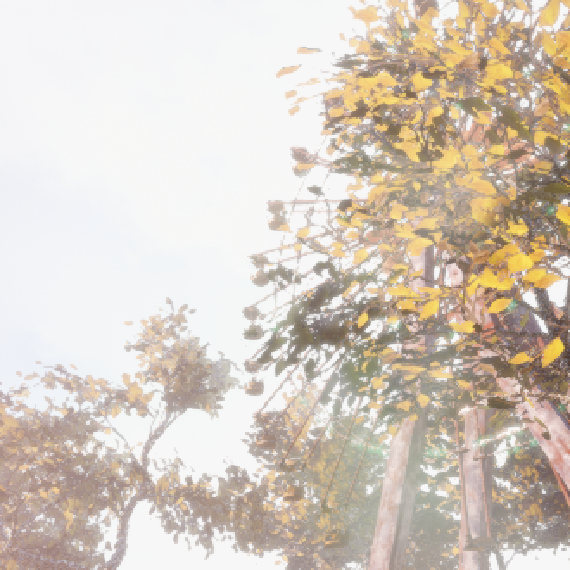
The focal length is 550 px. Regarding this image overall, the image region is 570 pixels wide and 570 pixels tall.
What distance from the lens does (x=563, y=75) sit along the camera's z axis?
8.63 metres

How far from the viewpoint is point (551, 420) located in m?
21.8

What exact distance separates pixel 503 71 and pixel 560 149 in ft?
5.55

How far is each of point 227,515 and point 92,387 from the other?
16.8m

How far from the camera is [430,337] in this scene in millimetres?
30169

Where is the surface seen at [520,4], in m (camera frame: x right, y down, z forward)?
(5.90, -6.84, 14.44)

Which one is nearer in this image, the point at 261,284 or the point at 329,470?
the point at 261,284

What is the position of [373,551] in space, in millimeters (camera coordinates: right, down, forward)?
(4414, 13248, 25742)

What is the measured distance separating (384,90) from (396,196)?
3.38m

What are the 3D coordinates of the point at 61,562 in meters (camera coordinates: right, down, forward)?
(-18.10, 22.71, 43.16)

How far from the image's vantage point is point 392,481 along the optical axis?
26.7m

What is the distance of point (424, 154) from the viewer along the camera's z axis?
1242 cm

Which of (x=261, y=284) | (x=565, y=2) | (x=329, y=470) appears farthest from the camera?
(x=329, y=470)

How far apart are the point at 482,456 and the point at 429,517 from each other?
13.2m

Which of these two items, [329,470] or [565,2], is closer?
[565,2]

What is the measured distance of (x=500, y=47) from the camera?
10384 mm

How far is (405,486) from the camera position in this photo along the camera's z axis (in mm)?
26439

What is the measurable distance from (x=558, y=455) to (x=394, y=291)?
14.5 m

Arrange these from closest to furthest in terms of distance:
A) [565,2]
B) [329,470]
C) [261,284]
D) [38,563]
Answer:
1. [565,2]
2. [38,563]
3. [261,284]
4. [329,470]

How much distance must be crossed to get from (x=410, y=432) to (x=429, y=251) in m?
11.5

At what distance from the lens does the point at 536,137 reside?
1297 cm

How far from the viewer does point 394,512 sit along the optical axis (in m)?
25.9
